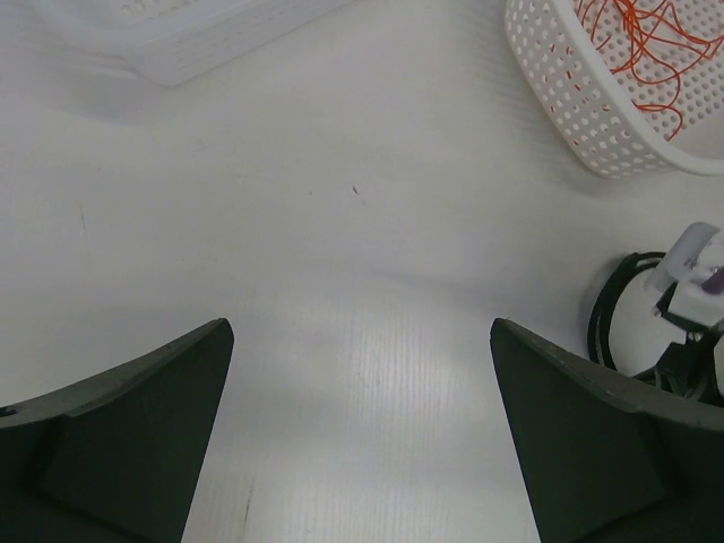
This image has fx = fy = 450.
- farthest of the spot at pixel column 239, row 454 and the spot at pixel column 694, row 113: the spot at pixel column 694, row 113
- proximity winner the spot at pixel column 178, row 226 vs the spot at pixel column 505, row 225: the spot at pixel column 178, row 226
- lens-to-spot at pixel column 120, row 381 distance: 0.091 m
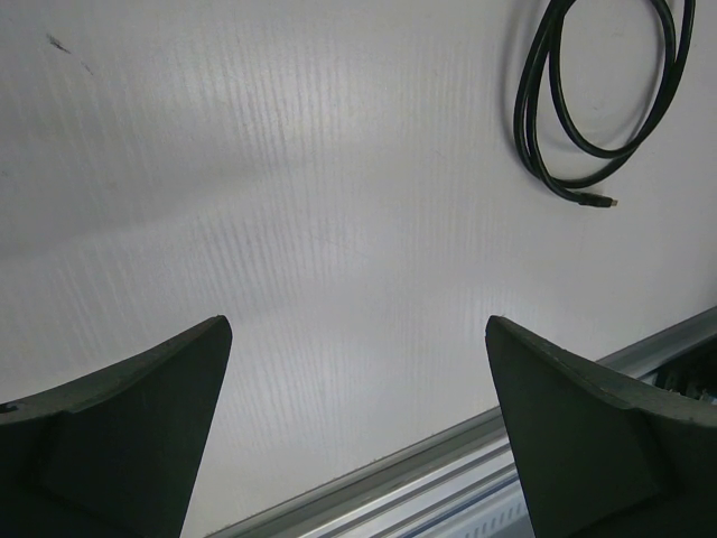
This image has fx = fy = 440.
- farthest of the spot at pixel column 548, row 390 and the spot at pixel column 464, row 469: the spot at pixel column 464, row 469
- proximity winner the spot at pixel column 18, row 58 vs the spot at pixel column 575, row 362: the spot at pixel column 575, row 362
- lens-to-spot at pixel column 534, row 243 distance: 0.302 m
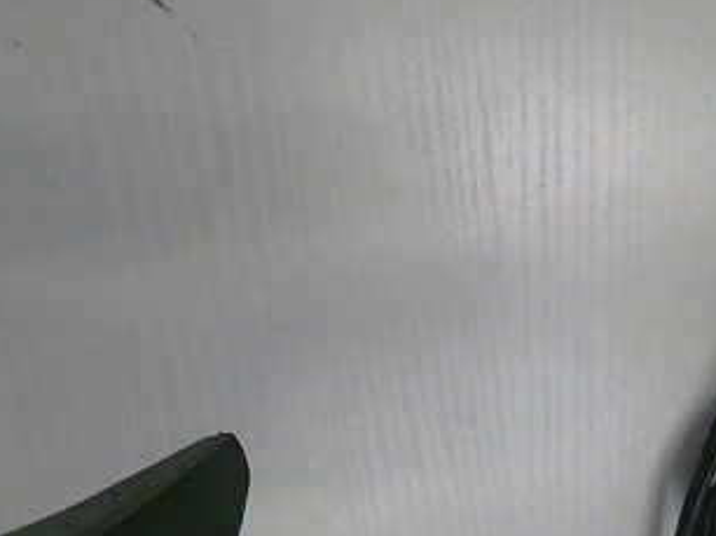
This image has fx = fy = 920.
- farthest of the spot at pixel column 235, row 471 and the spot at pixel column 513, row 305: the spot at pixel column 513, row 305
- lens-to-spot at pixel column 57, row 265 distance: 0.240 m
